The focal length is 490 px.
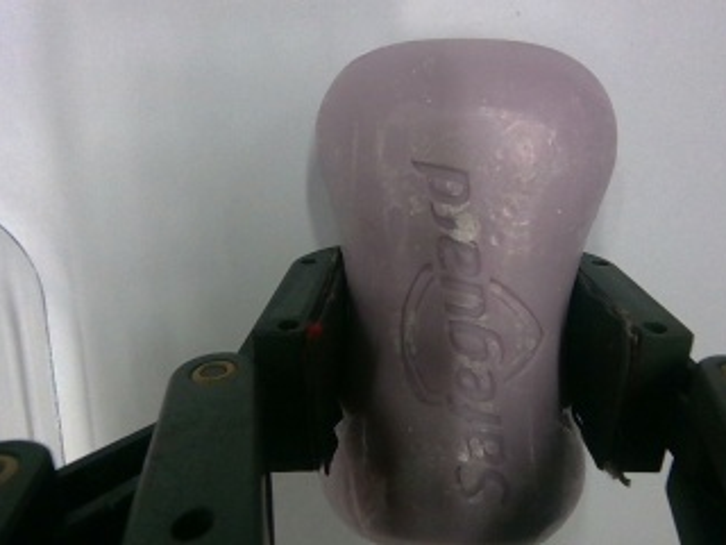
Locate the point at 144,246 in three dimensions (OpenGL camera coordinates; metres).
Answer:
(-0.049, 0.006, -0.115)

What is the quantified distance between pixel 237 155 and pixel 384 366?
5.9 centimetres

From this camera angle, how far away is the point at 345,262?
8.6cm

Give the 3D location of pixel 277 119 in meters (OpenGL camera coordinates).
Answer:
(-0.018, 0.033, -0.107)

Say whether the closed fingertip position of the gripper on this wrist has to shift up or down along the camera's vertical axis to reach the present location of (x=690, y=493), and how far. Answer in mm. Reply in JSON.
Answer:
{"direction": "down", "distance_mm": 23}

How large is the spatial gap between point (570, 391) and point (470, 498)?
26 mm

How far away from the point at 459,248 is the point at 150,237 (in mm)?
75

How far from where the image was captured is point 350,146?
0.077 m

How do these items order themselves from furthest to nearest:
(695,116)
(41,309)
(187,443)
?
(41,309), (695,116), (187,443)

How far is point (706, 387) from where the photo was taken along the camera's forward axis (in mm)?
61

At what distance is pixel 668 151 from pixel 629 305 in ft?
0.149

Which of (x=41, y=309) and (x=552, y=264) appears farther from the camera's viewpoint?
(x=41, y=309)

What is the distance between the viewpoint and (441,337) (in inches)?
2.95

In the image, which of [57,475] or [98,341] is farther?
[98,341]

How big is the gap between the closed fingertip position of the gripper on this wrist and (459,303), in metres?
0.039

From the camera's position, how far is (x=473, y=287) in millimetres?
73

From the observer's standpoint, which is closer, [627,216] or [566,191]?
[566,191]

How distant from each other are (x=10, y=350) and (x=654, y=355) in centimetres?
13.7

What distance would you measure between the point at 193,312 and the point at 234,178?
0.032m

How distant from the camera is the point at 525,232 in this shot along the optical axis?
7.2 cm

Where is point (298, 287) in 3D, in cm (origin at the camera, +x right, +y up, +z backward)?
(-1.1, -0.2, -8.4)

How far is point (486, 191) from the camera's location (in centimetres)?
7.0

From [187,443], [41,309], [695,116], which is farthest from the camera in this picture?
[41,309]

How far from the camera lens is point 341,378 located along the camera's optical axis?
0.283ft

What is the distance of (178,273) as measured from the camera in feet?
0.379

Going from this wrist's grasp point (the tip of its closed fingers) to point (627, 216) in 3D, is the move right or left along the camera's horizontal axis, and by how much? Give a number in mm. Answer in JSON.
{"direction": "right", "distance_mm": 38}

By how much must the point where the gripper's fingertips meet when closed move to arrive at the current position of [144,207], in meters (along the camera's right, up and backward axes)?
(-0.068, 0.022, -0.002)
